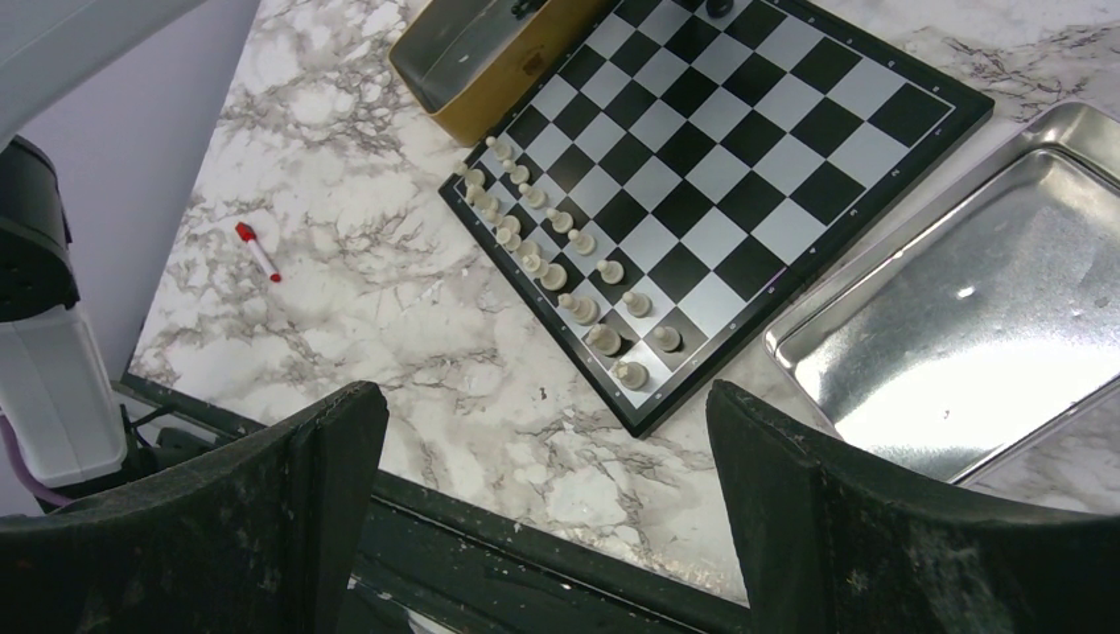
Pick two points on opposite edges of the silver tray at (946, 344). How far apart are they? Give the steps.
Actual size ~ 12.2 cm
Edge pixels: (923, 210), (1072, 406)
Size in pixels = sqrt((1072 - 923)**2 + (406 - 210)**2) = 246 px
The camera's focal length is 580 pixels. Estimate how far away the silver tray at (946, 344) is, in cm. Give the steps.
Depth = focal length * actual size / size in pixels = 580 * 12.2 / 246 = 28.8 cm
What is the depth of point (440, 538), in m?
0.434
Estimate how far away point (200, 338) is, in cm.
64.3
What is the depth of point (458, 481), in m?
0.439
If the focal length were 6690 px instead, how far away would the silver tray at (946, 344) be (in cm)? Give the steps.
Depth = focal length * actual size / size in pixels = 6690 * 12.2 / 246 = 331.8 cm
